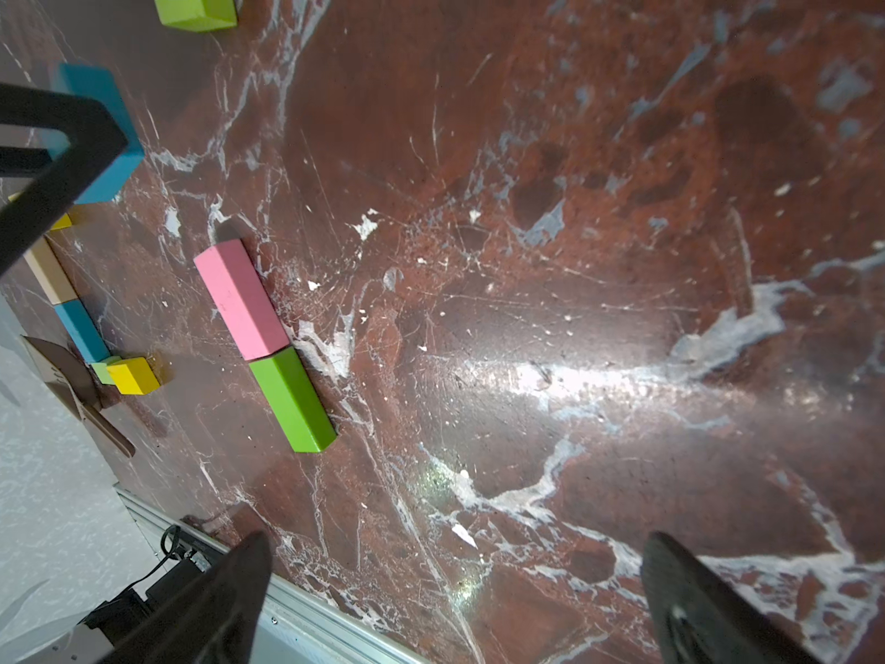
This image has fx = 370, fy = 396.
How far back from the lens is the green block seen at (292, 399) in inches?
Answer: About 8.4 inches.
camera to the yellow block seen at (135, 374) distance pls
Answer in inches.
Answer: About 13.3 inches.
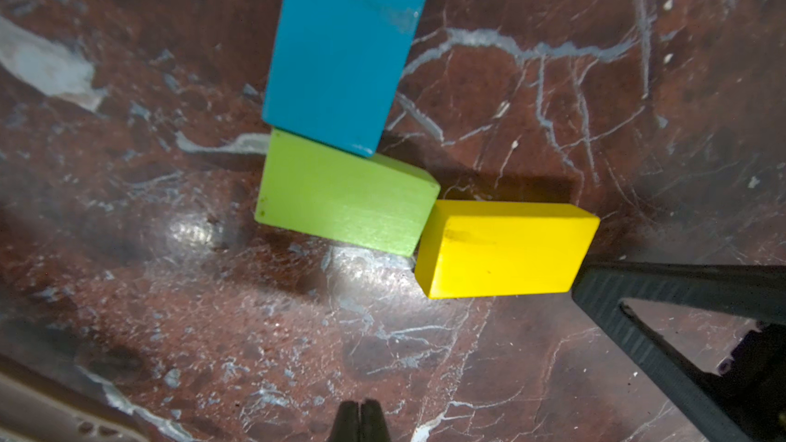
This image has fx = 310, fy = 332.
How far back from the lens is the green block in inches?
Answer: About 3.4 inches.
